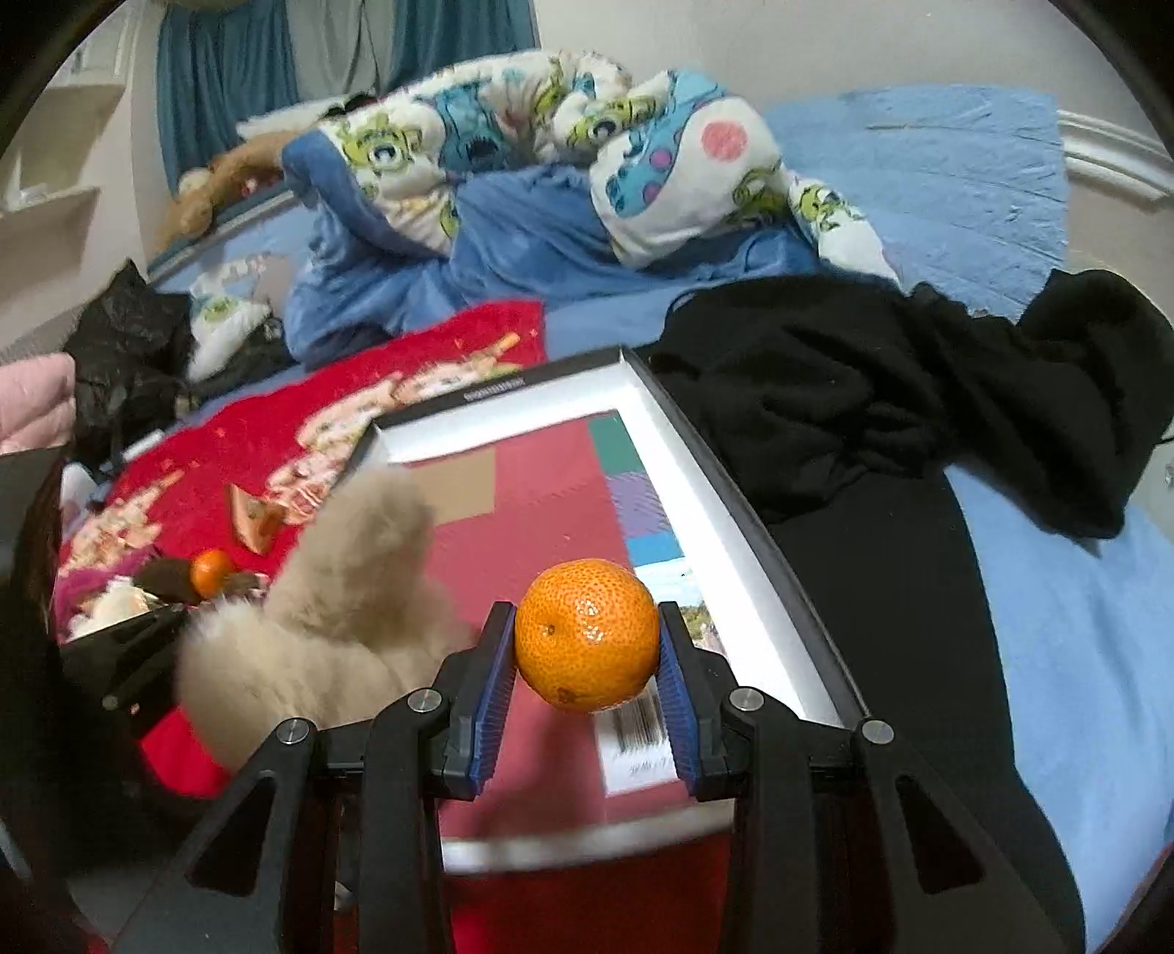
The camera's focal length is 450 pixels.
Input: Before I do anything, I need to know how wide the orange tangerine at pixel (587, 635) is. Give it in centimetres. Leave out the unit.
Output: 3.5
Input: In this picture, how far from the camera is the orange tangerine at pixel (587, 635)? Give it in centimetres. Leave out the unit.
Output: 9.7
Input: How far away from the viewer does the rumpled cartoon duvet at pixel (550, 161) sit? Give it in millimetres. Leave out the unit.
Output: 845
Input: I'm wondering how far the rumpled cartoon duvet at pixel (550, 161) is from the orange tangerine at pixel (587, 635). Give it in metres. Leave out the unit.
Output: 1.111
